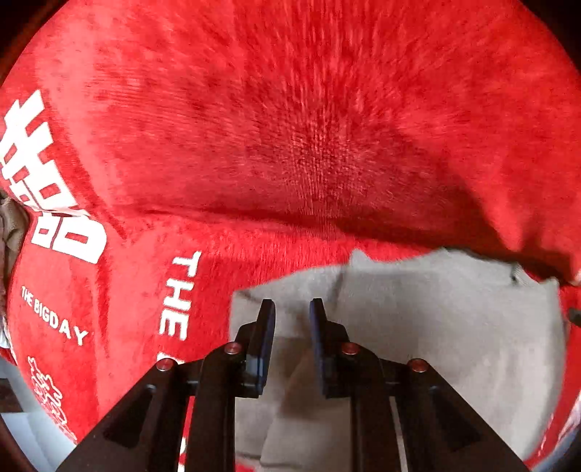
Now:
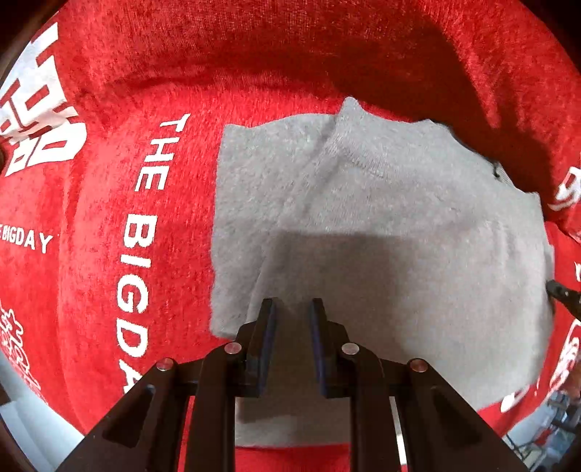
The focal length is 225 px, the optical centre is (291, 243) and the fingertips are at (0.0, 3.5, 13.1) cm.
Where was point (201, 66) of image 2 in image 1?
[204, 210]
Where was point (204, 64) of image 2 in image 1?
[207, 209]
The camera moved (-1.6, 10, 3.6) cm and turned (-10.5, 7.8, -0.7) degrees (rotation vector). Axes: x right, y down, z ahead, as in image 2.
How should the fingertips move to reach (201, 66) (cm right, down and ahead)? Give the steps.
In image 1: (204, 210)
Lens distortion: too large to triangulate
Depth by eye ≈ 17.0 cm
Right of the camera ≈ -9.6 cm
Down from the camera ≈ -18.9 cm
Offset = (right, down, depth) − fingertips = (-9.6, -18.9, 17.0) − (0.0, 3.5, 13.1) = (-9.6, -22.4, 3.9) cm
Would the fingertips close on that exact spot? no
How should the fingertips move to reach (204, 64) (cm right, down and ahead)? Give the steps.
In image 1: (207, 209)
Lens distortion: too large to triangulate
Depth by eye ≈ 16.8 cm
Right of the camera ≈ -9.2 cm
Down from the camera ≈ -18.9 cm
Offset = (right, down, depth) − fingertips = (-9.2, -18.9, 16.8) − (0.0, 3.5, 13.1) = (-9.2, -22.4, 3.7) cm
Would the fingertips close on that exact spot? no
